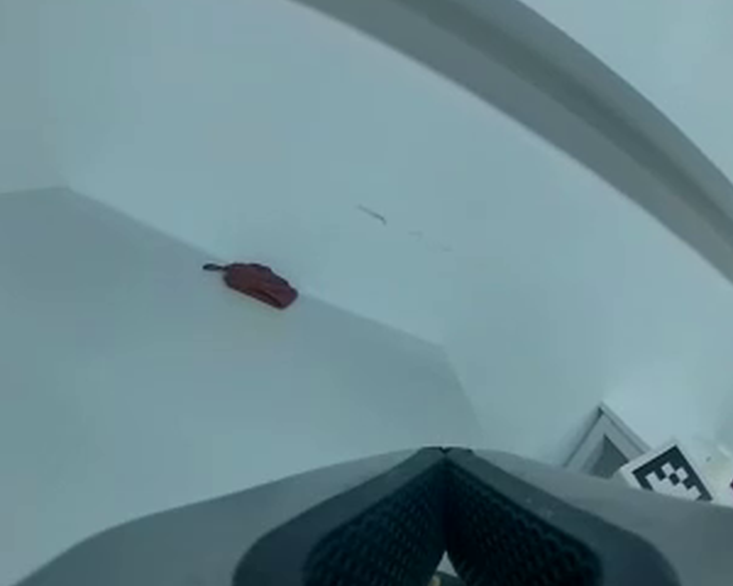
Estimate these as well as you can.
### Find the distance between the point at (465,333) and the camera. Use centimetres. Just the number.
81.0

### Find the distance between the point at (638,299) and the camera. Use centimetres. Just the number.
75.3

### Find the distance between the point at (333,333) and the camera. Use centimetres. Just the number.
71.0

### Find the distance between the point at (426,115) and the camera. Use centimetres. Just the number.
65.2

